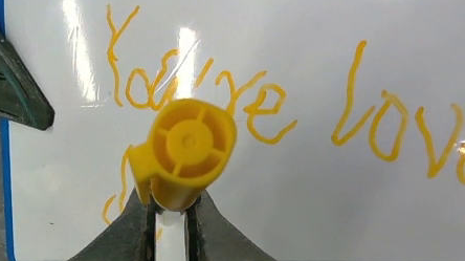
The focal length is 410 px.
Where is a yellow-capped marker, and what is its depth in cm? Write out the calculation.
Location: (185, 152)
Edge pixels: (151, 129), (213, 181)
Size in the image = sqrt((213 - 151)^2 + (181 - 129)^2) = 81 px
Physical size ≈ 1.4 cm
Distance = focal length * physical size / size in the image = 410 * 1.4 / 81 = 7.1 cm
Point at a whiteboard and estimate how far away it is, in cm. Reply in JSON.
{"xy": [339, 175], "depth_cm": 18.1}
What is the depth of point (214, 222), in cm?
10.4
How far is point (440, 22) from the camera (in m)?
0.15
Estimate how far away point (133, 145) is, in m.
0.22
